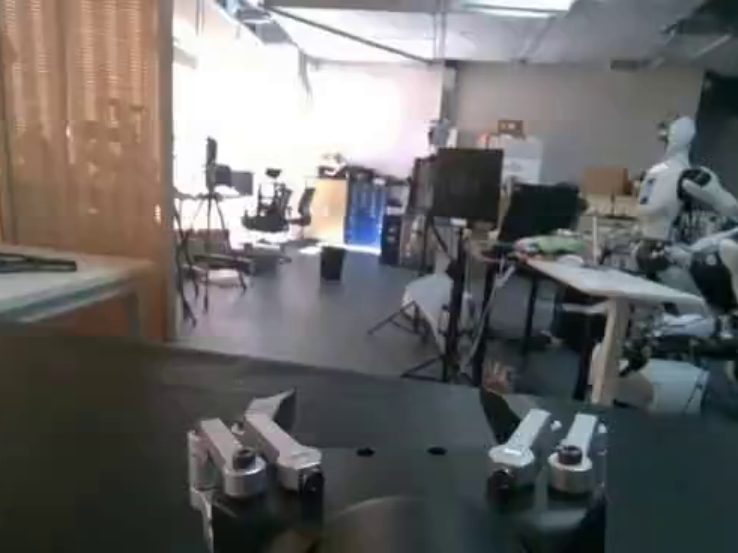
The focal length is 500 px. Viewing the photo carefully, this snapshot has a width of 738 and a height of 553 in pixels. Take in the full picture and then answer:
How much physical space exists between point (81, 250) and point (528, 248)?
1.717m

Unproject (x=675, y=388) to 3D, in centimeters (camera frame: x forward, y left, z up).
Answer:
(248.5, -155.1, -56.6)

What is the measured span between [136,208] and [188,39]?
5263 mm

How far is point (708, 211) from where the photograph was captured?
2450 mm

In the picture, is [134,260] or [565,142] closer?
[134,260]

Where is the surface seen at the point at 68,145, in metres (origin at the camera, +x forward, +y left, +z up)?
(1.465, 0.890, 0.388)

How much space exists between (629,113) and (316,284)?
4931 millimetres

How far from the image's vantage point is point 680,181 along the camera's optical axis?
2.414 meters

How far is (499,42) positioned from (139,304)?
6297 mm

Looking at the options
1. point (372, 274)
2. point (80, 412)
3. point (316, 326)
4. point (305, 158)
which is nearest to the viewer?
point (80, 412)

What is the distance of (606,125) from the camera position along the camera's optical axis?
6745mm

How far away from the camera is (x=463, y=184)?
224.5cm

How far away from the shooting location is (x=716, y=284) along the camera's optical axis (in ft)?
7.613

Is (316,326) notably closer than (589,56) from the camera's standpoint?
Yes

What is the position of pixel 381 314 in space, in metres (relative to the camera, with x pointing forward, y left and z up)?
(4.105, -0.097, -0.317)

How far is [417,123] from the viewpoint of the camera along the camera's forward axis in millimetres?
6912

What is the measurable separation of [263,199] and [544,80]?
4.104 m

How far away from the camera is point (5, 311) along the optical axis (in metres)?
0.864

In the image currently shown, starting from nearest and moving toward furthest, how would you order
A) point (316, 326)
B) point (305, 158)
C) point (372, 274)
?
point (316, 326) < point (372, 274) < point (305, 158)

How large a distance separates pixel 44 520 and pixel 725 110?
8659mm

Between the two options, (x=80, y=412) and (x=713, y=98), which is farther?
(x=713, y=98)

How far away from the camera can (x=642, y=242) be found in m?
2.601

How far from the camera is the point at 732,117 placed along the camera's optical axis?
270.09 inches
